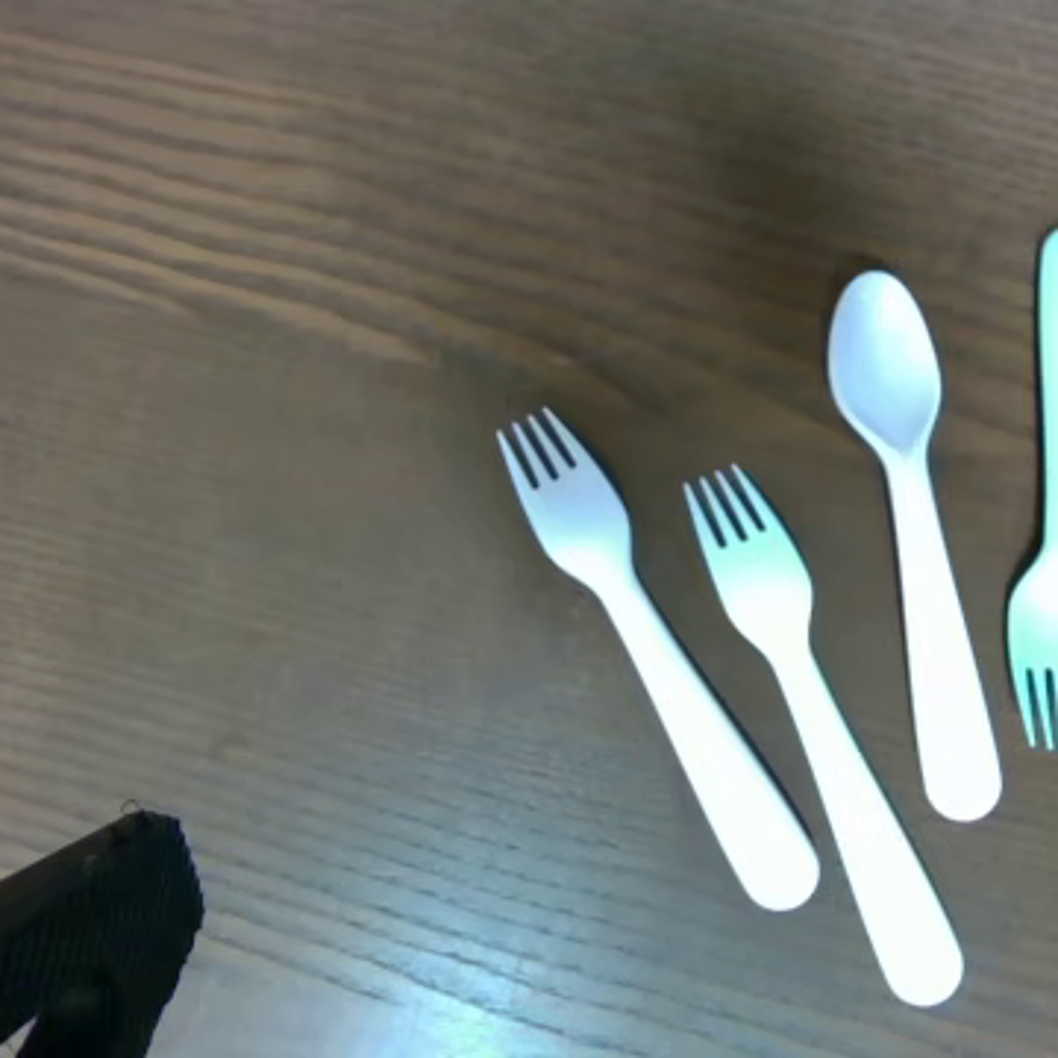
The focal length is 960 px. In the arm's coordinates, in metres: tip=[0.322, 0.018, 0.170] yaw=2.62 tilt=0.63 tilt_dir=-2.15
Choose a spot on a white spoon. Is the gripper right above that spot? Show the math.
White spoon: pixel (889, 380)
Where the gripper would land: (599, 756)
Offset right in the image: about 0.085 m
Offset up in the image: about 0.110 m
Image right, in the arm's axes = (cos(yaw), sin(yaw)) = (cos(2.62), sin(2.62)) = (-0.867, 0.498)
Image up, in the arm's axes = (-sin(yaw), cos(yaw)) = (-0.498, -0.867)
Move = offset right * image right + offset up * image up = 0.085 * (-0.867, 0.498) + 0.110 * (-0.498, -0.867) = (-0.128, -0.053) m
New position = tip + move = (0.322, 0.018) + (-0.128, -0.053) = (0.194, -0.035) m
Length of the move = sqrt((-0.128)^2 + (-0.053)^2) = 0.139 m
Lined up (within 0.02 m)? 0.139 >= 0.02, so no
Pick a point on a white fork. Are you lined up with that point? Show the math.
White fork: pixel (1050, 603)
Where the gripper would land: (599, 756)
Offset right in the image: about 0.132 m
Offset up in the image: about 0.043 m
Image right, in the arm's axes = (cos(yaw), sin(yaw)) = (cos(2.62), sin(2.62)) = (-0.867, 0.498)
Image up, in the arm's axes = (-sin(yaw), cos(yaw)) = (-0.498, -0.867)
Move = offset right * image right + offset up * image up = 0.132 * (-0.867, 0.498) + 0.043 * (-0.498, -0.867) = (-0.136, 0.028) m
New position = tip + move = (0.322, 0.018) + (-0.136, 0.028) = (0.186, 0.046) m
Length of the move = sqrt((-0.136)^2 + 0.028^2) = 0.139 m
Lined up (within 0.02 m)? 0.139 >= 0.02, so no
